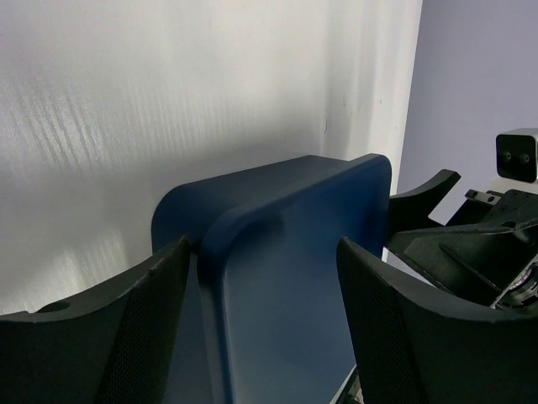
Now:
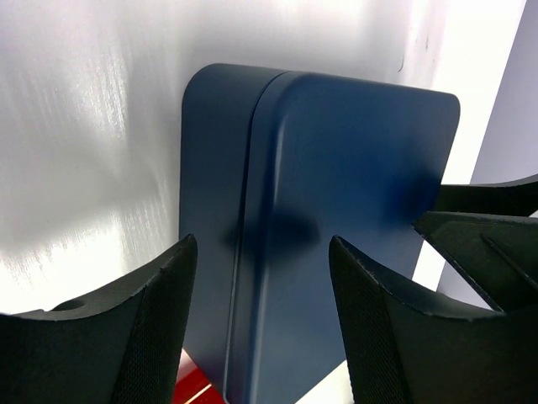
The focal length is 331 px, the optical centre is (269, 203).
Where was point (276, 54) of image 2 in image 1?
[213, 161]
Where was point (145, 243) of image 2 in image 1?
hidden
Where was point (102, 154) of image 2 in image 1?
hidden
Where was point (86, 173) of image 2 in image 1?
hidden
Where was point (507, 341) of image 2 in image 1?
on the gripper
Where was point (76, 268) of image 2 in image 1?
out of view
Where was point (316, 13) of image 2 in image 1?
[245, 113]
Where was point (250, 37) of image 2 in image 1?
[187, 156]
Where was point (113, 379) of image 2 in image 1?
on the gripper
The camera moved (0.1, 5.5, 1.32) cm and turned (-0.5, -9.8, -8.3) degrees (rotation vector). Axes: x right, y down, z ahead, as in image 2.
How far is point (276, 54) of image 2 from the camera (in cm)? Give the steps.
Match in image 1: (213, 161)
Lens distortion: small
Without the rotation = (213, 161) rotated by (0.5, 9.8, 8.3) degrees = (277, 155)
Disparity in y = 155 − 54 = 101 px
Pixels from centre = 155 − 203 = -48 px
Depth = (focal length × move down − pixels from centre × move ahead) ÷ disparity = (331 × 5.5 − (-48) × 1.32) ÷ 101 = (1820.5 − (-63.36)) ÷ 101 = 1883.86 ÷ 101 = 18.7 cm
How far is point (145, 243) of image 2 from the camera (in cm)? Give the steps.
Match in image 1: hidden, so can't triangulate
Estimated depth ≈ 17.0 cm
